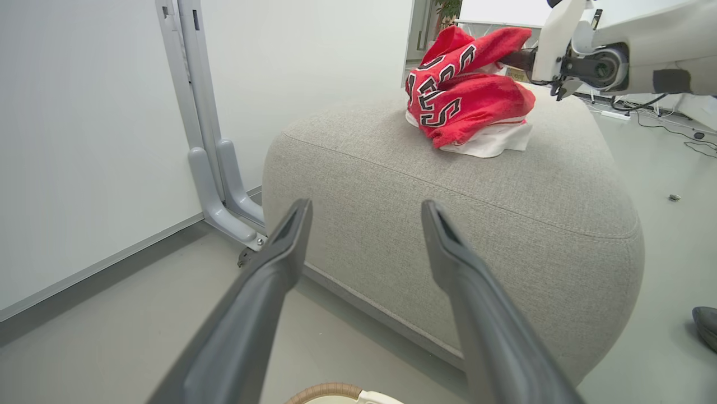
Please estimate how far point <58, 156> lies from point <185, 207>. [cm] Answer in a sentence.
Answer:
The distance of point <58, 156> from point <185, 207> is about 24.4 cm.
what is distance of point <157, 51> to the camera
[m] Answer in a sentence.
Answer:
The camera sees point <157, 51> at a depth of 0.477 m.
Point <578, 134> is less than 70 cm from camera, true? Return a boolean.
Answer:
true
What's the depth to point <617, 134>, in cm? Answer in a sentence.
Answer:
From where the picture was taken, point <617, 134> is about 197.3 cm away.
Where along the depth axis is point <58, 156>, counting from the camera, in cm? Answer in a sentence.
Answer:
The camera sees point <58, 156> at a depth of 40.4 cm.
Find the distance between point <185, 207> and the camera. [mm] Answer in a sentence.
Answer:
Point <185, 207> appears at a camera distance of 618 mm.
